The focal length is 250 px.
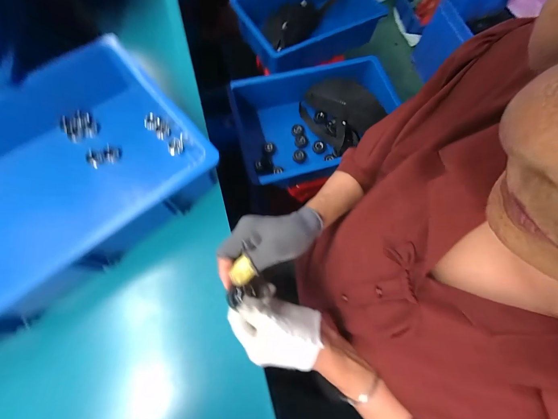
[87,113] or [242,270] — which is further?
[87,113]

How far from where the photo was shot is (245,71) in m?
1.324

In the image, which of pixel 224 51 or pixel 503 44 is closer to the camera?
pixel 503 44

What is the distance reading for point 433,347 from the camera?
0.701ft

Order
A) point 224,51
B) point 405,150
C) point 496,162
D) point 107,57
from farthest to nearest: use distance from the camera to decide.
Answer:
1. point 224,51
2. point 107,57
3. point 405,150
4. point 496,162

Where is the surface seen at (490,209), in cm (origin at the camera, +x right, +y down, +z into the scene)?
(9.6, 0.0, 11.3)

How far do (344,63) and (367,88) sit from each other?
10.0 cm

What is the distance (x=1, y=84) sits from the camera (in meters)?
0.371

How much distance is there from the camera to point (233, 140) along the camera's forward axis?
96.6cm

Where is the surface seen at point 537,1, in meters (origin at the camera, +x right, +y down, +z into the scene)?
(1.109, -0.895, 1.073)

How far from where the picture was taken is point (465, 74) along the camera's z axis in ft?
0.727

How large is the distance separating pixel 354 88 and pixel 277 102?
22.5 cm

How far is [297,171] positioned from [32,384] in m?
0.688

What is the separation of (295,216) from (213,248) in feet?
0.692

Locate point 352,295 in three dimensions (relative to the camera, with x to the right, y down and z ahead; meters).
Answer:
(0.100, 0.116, 0.337)

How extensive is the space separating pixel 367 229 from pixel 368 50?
57.69 inches

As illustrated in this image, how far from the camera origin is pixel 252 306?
0.285 metres

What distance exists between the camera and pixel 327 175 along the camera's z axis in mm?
695

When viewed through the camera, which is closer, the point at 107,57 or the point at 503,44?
the point at 503,44

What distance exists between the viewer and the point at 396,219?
0.265m

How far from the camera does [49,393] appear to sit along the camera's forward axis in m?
0.485

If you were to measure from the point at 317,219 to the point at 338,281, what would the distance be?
0.336ft

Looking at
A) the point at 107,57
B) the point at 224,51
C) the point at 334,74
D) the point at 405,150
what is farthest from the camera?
the point at 224,51
